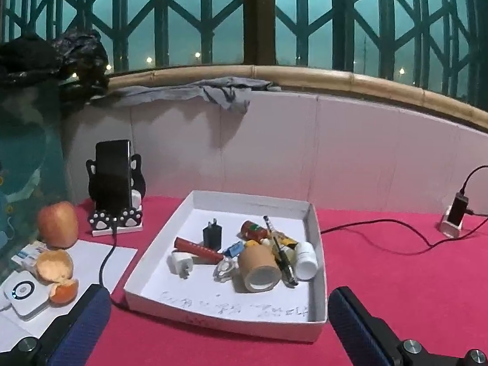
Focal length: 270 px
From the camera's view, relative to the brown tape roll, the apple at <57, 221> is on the left.
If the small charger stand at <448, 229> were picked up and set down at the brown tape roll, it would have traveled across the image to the left.
